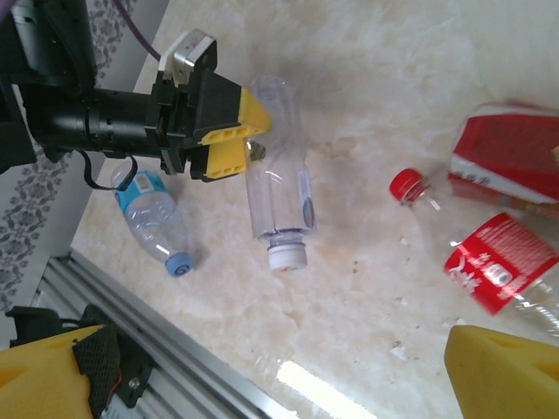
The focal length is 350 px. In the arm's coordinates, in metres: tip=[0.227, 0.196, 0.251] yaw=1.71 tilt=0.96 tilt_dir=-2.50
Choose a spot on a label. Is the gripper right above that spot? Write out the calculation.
Label: at (495, 264)
Spot straight below the gripper: (445, 337)
Gap right in the image ≈ 0.048 m
Gap up in the image ≈ 0.045 m
Image right, in the arm's axes = (cos(yaw), sin(yaw)) = (cos(1.71), sin(1.71)) = (-0.139, 0.990)
Image up, in the arm's axes = (-sin(yaw), cos(yaw)) = (-0.990, -0.139)
Move = gap right × image right + gap up × image up = 0.048 × (-0.139, 0.990) + 0.045 × (-0.990, -0.139) = (-0.051, 0.041) m
New position = tip + move = (0.227, 0.196) + (-0.051, 0.041) = (0.176, 0.237) m
Distance to move = √((-0.051)² + 0.041²) = 0.065 m
Lined up (within 0.02 m)? 0.065 ≥ 0.02, so no
